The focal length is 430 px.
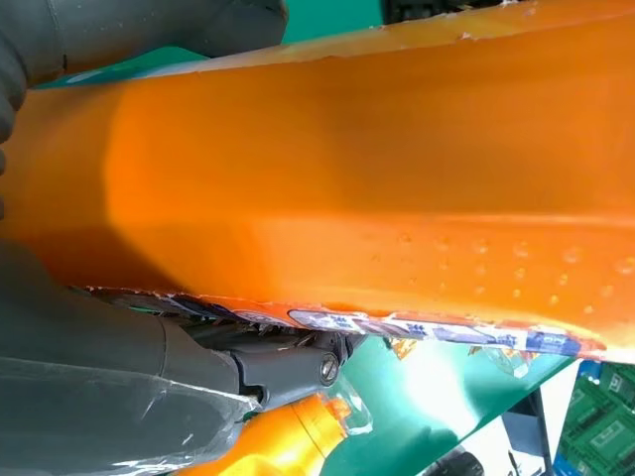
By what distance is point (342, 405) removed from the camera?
0.388 meters

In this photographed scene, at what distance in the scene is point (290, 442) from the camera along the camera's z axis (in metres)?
0.365

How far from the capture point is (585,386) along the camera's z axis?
272.6 centimetres

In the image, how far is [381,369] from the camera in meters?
0.479

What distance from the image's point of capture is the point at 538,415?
73.8cm

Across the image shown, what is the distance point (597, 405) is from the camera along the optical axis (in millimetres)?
2623

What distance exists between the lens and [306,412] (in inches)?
15.11
